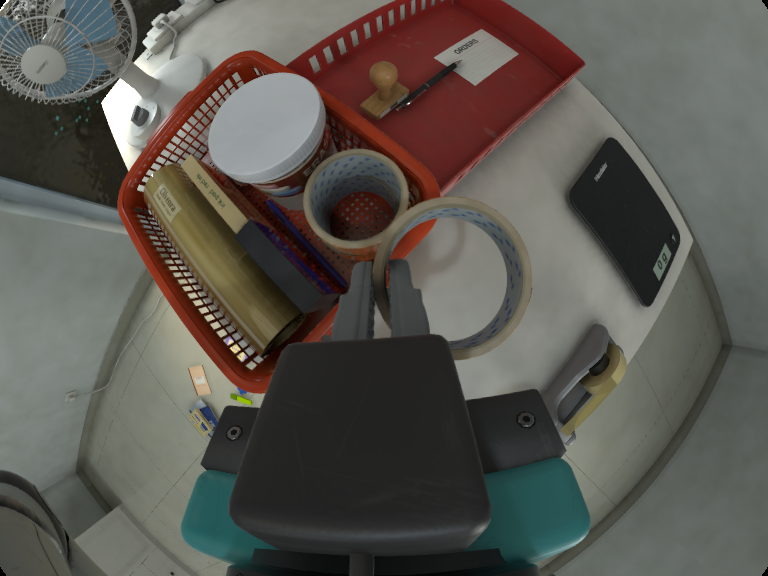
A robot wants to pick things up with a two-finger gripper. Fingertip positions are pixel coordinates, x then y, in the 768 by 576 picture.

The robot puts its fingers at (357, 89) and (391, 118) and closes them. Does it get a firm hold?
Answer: No

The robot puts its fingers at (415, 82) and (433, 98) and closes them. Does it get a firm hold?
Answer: Yes

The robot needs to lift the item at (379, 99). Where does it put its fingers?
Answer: [[360, 86], [405, 75]]

